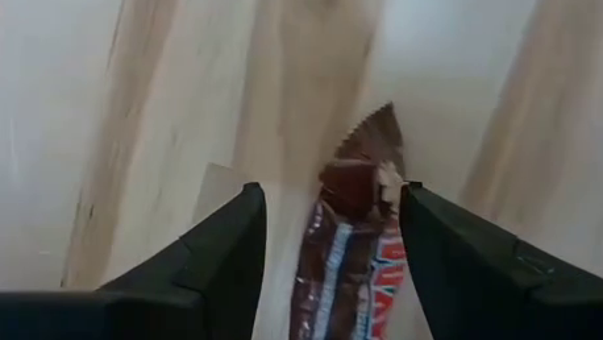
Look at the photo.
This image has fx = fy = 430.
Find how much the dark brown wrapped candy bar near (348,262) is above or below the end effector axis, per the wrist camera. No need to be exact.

In the tool frame, the dark brown wrapped candy bar near (348,262)'s up/down displacement from the approach line is 3 centimetres down.

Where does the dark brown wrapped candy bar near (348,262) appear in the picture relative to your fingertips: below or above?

In the picture, the dark brown wrapped candy bar near (348,262) is below the fingertips.

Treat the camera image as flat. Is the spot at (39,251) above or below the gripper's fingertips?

In the camera image, the spot at (39,251) is below the gripper's fingertips.

